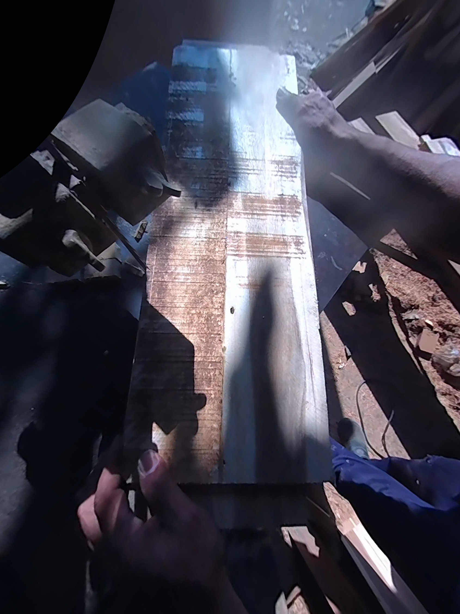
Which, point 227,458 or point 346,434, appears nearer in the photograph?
point 227,458

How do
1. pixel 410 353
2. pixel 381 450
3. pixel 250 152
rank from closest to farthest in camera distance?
pixel 250 152, pixel 381 450, pixel 410 353

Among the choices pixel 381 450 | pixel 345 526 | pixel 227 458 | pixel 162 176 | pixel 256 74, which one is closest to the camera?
pixel 162 176

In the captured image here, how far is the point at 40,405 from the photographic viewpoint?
21.7cm

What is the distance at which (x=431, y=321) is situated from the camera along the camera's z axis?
111.1 cm

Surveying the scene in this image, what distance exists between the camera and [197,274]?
234 mm

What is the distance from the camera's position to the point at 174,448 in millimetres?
190

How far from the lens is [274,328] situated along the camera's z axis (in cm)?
22.1

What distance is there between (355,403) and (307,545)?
61.9 cm

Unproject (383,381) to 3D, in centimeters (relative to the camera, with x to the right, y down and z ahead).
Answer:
(81.7, 39.4, 107.9)

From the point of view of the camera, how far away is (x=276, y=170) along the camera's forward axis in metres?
0.278

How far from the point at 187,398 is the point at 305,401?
118mm

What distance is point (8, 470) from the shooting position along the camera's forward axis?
203 mm

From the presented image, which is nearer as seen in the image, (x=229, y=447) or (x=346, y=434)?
(x=229, y=447)

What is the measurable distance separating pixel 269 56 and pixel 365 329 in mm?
1197

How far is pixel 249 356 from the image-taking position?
212 millimetres

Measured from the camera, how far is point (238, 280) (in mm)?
233

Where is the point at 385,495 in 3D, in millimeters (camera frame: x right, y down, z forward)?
(369, 445, 481)

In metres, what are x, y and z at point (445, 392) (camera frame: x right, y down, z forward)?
(1.146, 0.458, 1.084)

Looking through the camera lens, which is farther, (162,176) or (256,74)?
(256,74)

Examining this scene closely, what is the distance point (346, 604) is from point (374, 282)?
1.340 metres

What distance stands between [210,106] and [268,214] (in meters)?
0.204

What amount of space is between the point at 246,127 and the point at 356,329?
116.1cm
